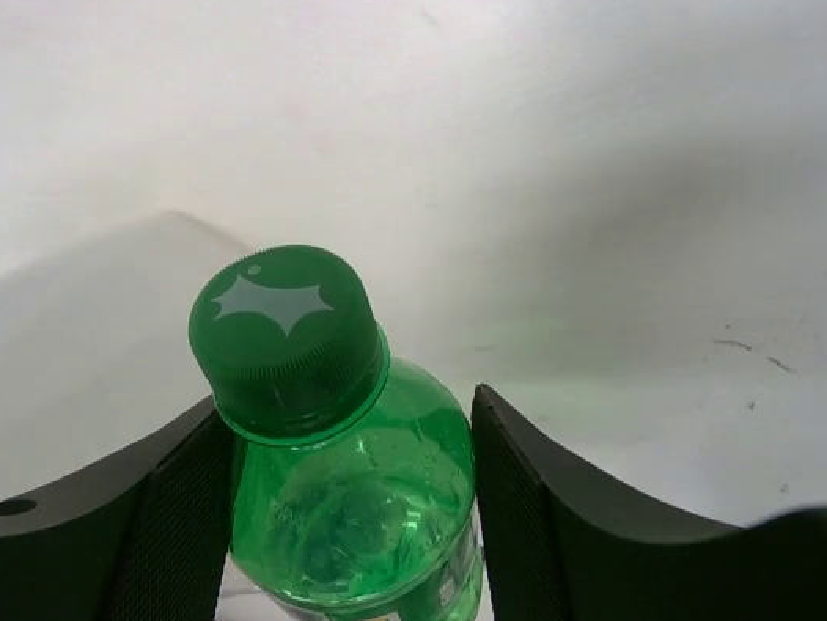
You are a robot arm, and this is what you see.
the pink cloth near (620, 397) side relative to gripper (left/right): Not in frame.
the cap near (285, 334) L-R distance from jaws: Left 12 millimeters.
